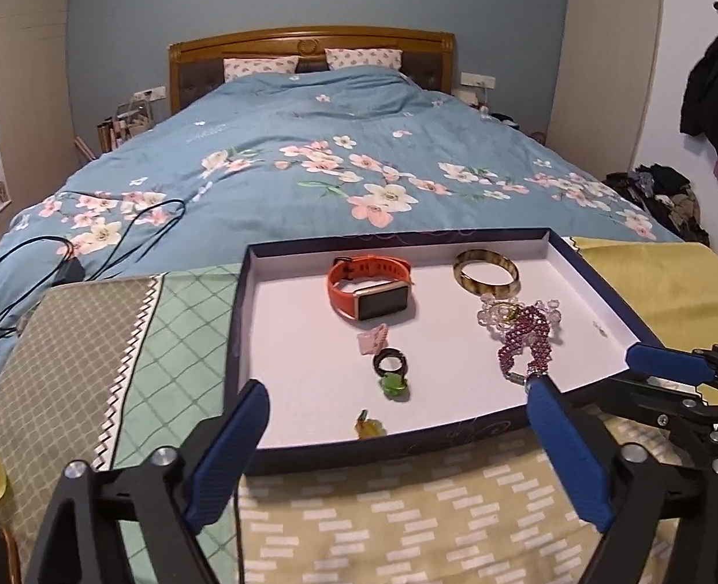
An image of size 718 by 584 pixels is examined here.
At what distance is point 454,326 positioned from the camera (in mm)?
261

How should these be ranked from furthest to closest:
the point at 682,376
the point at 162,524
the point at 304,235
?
the point at 304,235 > the point at 682,376 > the point at 162,524

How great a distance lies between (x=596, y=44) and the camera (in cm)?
149.7

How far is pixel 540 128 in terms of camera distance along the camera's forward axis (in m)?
2.281

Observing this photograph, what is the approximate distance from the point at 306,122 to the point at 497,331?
956mm

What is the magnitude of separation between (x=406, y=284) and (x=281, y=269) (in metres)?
0.113

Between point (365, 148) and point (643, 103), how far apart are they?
1.746 m

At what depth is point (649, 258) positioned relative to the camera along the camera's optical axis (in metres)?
0.344

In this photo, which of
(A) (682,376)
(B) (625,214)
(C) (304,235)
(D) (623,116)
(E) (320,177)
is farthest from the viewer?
(D) (623,116)

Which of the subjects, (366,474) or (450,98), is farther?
(450,98)

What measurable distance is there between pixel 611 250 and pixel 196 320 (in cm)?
44.4

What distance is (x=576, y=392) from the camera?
0.176 meters

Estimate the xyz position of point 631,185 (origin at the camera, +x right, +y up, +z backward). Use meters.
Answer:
(1.319, 0.525, -1.309)

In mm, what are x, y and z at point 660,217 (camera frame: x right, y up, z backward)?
(1330, 329, -1135)

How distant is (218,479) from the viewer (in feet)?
0.222

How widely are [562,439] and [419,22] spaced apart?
2.460 m

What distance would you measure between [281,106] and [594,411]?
136.6 cm

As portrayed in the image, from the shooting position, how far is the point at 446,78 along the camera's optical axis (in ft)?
6.351

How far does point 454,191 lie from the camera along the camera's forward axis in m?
0.685

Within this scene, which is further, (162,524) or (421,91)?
(421,91)

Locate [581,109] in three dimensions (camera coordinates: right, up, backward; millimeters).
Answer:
(1483, 1249, -1833)

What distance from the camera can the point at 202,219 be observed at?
19.96 inches

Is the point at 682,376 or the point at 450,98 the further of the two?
the point at 450,98
